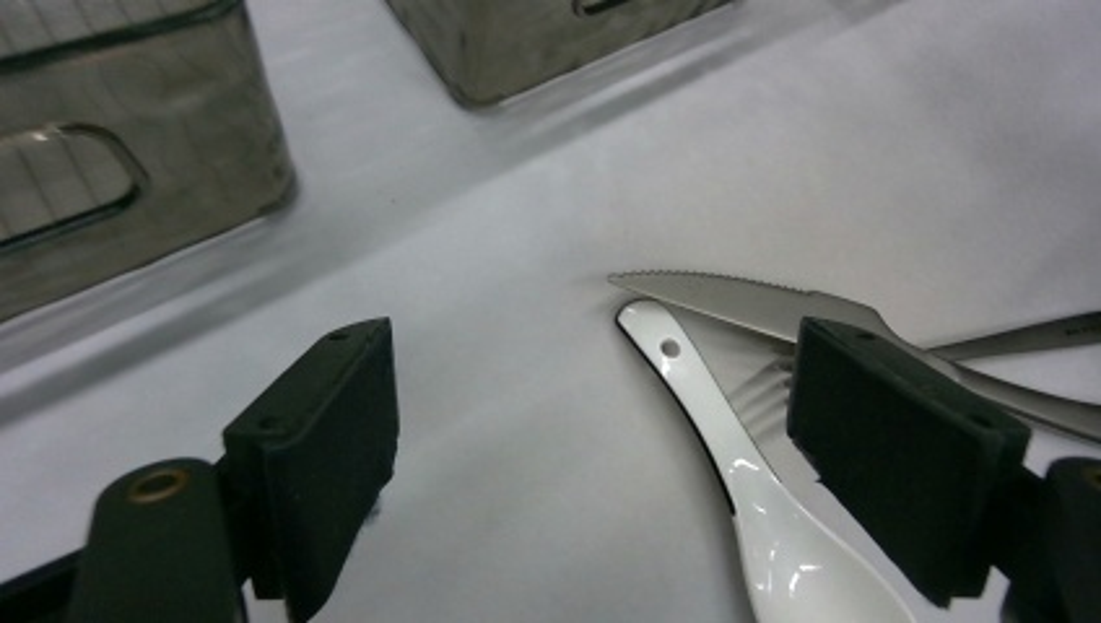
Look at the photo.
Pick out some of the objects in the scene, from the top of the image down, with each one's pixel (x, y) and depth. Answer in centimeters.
clear gray plastic bin: [481, 50]; 16.7 cm
clear gray plastic bin: [133, 133]; 11.0 cm
silver knife: [769, 310]; 18.1 cm
white spoon: [795, 569]; 16.9 cm

